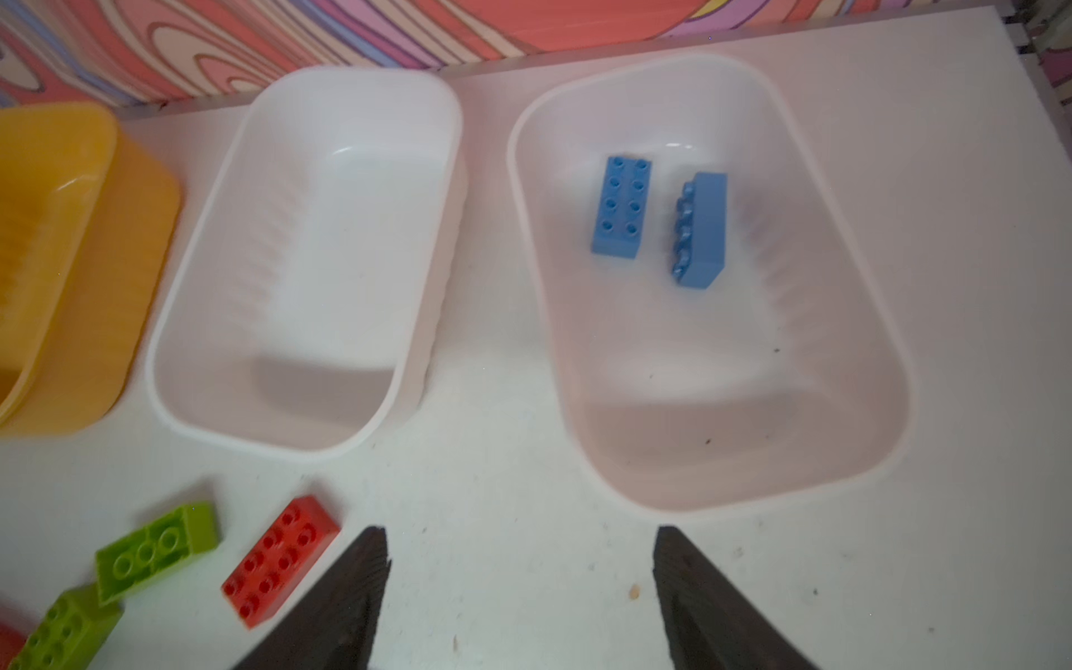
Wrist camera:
Would you mind estimating how wide the red lego at (258, 587) is? No need to be exact. Use a full sentence.
A grasp on the red lego at (258, 587) requires a jaw opening of about 35 millimetres.

How wide must the gripper open to fit around the studs-up blue brick at (623, 199)? No need to be exact. Use a full sentence.
The studs-up blue brick at (623, 199) is approximately 30 millimetres in width.

Measure longest side of the studs-up blue brick at (623, 199). No need to be exact. Use a full sentence.
The estimate for the length of the studs-up blue brick at (623, 199) is 66 millimetres.

The studs-up blue brick at (623, 199) and the red lego at (258, 587): distance? No need to be exact. Use a full sentence.
distance from the studs-up blue brick at (623, 199) to the red lego at (258, 587) is roughly 324 millimetres

